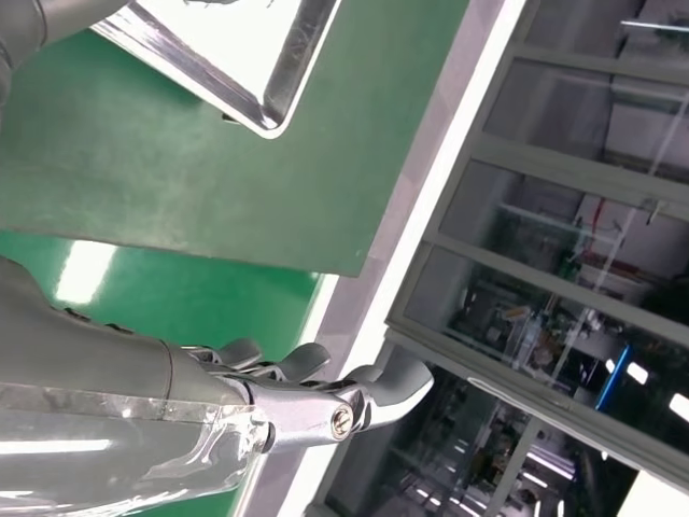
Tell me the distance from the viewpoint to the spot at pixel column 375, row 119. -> 58.6 cm
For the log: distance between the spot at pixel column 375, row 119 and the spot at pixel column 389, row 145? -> 5.9 cm
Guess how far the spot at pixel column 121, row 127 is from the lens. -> 31.6 cm
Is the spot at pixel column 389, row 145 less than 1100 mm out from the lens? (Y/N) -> Y
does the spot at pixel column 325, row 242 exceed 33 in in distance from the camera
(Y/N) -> N
